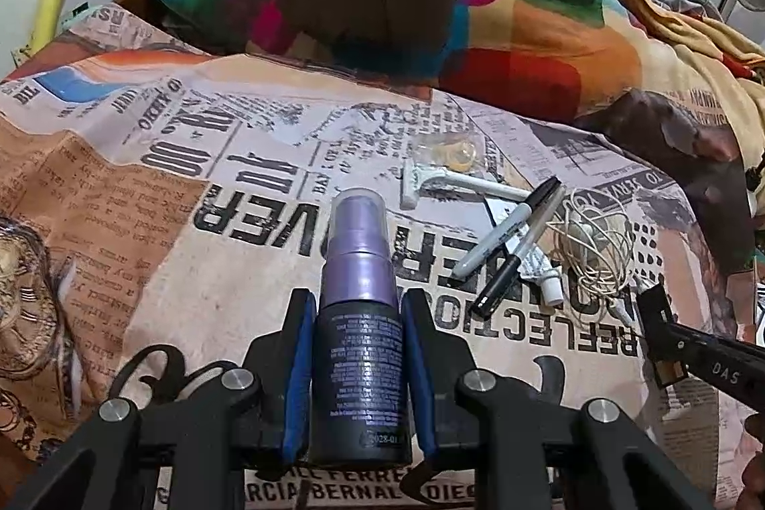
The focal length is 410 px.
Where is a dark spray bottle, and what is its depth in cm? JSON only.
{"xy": [360, 370], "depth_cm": 9.3}
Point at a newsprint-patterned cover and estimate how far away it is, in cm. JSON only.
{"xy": [105, 196], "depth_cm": 27.4}
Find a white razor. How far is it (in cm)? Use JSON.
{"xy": [479, 185], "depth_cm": 30.3}
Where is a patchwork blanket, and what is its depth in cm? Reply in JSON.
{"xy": [507, 55], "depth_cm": 44.8}
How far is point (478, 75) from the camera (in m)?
0.463
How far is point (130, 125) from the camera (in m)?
0.324
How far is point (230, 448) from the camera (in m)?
0.061
